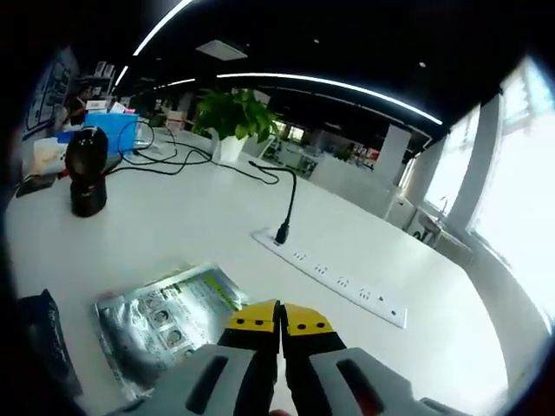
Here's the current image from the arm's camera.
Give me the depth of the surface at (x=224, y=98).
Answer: About 0.559 m.
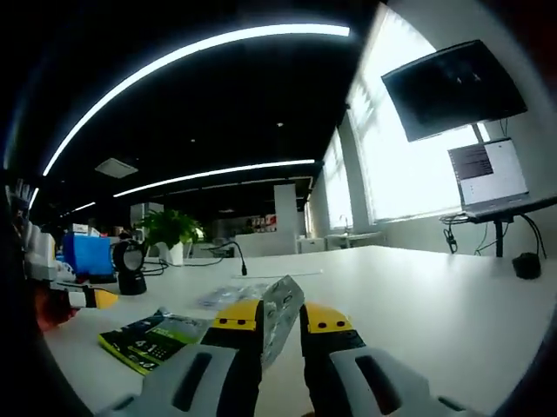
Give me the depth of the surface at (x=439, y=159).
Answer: About 0.898 m.
